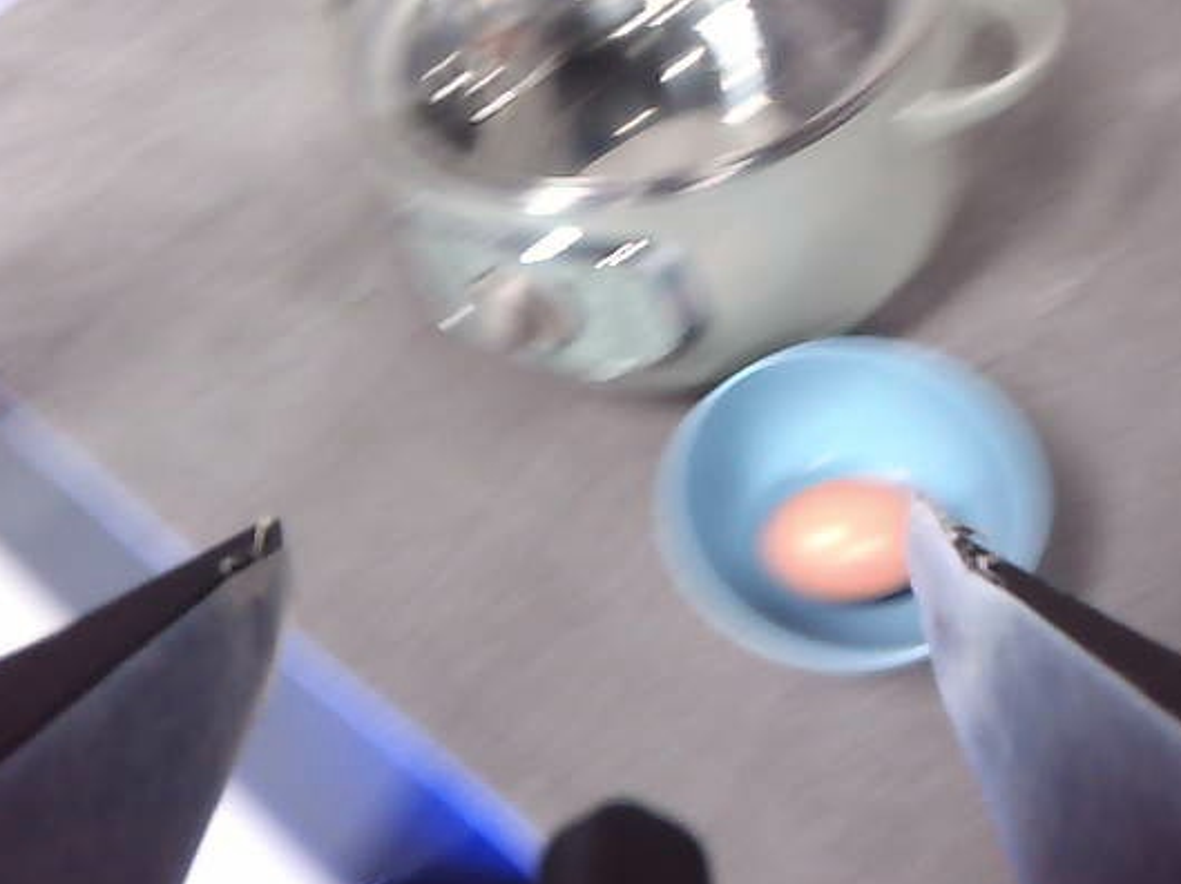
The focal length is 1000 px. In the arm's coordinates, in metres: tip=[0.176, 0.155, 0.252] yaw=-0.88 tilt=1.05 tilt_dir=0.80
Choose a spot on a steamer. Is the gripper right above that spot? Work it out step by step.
Steamer: pixel (657, 112)
Going straight down, the gripper lands: below the picture
Gap right in the picture ~ -0.013 m
Gap up in the picture ~ 0.353 m
Picture right, in the arm's axes = (cos(yaw), sin(yaw)) = (cos(-0.88), sin(-0.88)) = (0.637, -0.771)
Picture up, in the arm's axes = (-sin(yaw), cos(yaw)) = (0.771, 0.637)
Move = gap right * picture right + gap up * picture up = -0.013 * (0.637, -0.771) + 0.353 * (0.771, 0.637) = (0.264, 0.235) m
Target = tip + move = (0.176, 0.155) + (0.264, 0.235) = (0.440, 0.390) m
Length of the move = sqrt(0.264**2 + 0.235**2) = 0.353 m
Lined up (within 0.02 m)? 0.353 >= 0.02, so no
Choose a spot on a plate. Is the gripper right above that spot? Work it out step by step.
Plate: pixel (858, 411)
Going straight down, the gripper lands: below the picture
Gap right in the picture ~ 0.059 m
Gap up in the picture ~ 0.159 m
Picture right, in the arm's axes = (cos(yaw), sin(yaw)) = (cos(-0.88), sin(-0.88)) = (0.637, -0.771)
Picture up, in the arm's axes = (-sin(yaw), cos(yaw)) = (0.771, 0.637)
Move = gap right * picture right + gap up * picture up = 0.059 * (0.637, -0.771) + 0.159 * (0.771, 0.637) = (0.160, 0.056) m
Target = tip + move = (0.176, 0.155) + (0.160, 0.056) = (0.336, 0.211) m
Length of the move = sqrt(0.160**2 + 0.056**2) = 0.170 m
Lined up (within 0.02 m)? 0.170 >= 0.02, so no
